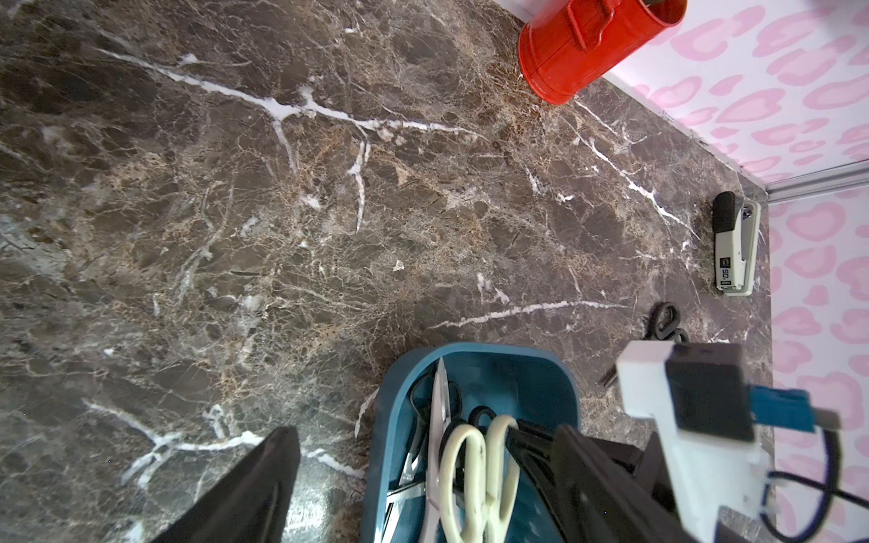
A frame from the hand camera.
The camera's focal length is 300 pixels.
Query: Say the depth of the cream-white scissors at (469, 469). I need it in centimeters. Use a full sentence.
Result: The depth of the cream-white scissors at (469, 469) is 21.7cm.
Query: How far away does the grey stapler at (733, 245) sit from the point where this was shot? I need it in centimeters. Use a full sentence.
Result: The range from the camera to the grey stapler at (733, 245) is 46.6cm.
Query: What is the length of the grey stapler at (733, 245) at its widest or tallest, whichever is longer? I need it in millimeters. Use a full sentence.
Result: Based on the photo, the length of the grey stapler at (733, 245) is estimated at 146mm.
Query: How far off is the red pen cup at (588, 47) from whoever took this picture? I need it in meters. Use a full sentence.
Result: The red pen cup at (588, 47) appears at a camera distance of 0.276m.
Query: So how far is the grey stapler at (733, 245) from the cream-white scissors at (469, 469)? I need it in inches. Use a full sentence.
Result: Between the grey stapler at (733, 245) and the cream-white scissors at (469, 469), the distance is 21.1in.
